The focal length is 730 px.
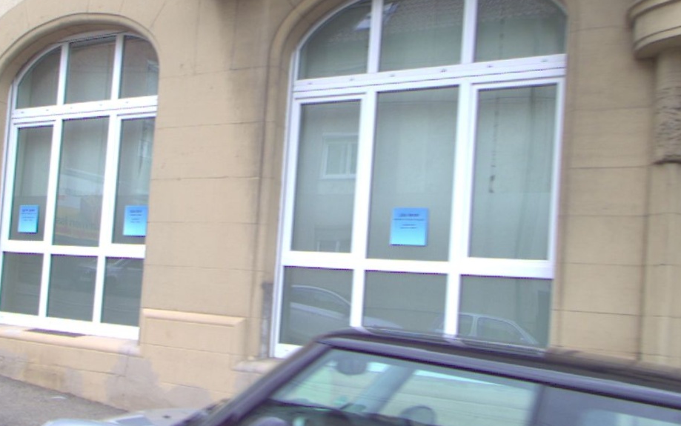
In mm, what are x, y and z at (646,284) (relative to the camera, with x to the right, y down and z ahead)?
(2008, 469, 5112)

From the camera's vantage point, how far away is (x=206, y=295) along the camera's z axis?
6.53 metres

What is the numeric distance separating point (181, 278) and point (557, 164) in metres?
3.36

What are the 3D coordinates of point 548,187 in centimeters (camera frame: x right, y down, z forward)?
(161, -18, 602)

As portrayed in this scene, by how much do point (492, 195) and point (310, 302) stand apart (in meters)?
1.84

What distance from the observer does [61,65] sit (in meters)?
8.10

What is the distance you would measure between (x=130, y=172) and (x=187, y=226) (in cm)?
152

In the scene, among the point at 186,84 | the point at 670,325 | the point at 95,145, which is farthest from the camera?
the point at 95,145

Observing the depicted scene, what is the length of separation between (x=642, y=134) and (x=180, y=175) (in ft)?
12.6

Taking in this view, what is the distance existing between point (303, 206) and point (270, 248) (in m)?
0.64

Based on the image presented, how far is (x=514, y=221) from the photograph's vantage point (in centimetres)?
591

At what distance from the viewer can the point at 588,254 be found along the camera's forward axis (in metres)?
5.30

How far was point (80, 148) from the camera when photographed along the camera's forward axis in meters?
8.19

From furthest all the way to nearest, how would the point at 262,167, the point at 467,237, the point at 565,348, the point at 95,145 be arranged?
the point at 95,145, the point at 262,167, the point at 467,237, the point at 565,348

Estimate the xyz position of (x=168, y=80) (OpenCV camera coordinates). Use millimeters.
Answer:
(-1673, -1236, 7044)

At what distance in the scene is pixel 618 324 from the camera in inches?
204

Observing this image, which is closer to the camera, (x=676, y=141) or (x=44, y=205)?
(x=676, y=141)

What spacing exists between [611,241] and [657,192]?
0.41 m

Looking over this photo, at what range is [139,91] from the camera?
25.9ft

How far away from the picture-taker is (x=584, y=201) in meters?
5.35

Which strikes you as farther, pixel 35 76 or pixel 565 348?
pixel 35 76

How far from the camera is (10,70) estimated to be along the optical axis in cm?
819

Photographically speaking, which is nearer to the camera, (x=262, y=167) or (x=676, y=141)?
(x=676, y=141)
